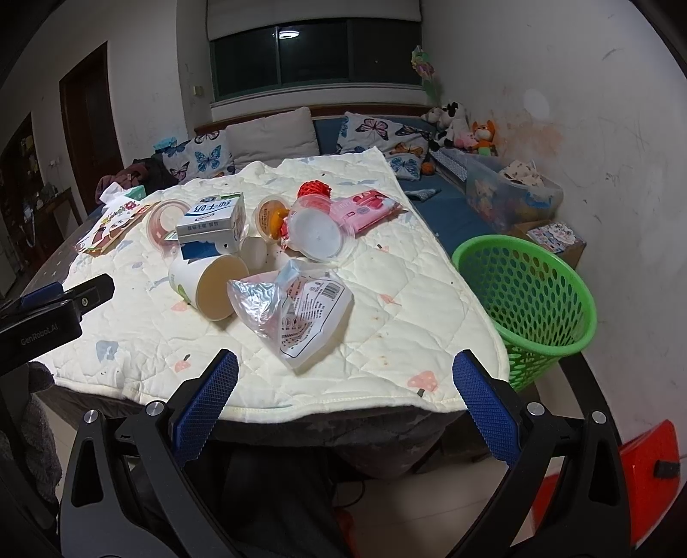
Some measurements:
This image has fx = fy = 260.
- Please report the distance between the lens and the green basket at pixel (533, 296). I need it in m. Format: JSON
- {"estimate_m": 0.435}
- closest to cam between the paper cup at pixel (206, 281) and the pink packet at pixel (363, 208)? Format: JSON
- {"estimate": "paper cup"}
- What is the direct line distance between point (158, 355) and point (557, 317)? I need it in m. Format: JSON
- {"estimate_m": 0.612}
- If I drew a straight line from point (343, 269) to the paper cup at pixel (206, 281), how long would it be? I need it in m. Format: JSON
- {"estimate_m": 0.160}
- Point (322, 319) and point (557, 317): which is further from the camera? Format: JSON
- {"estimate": "point (557, 317)"}
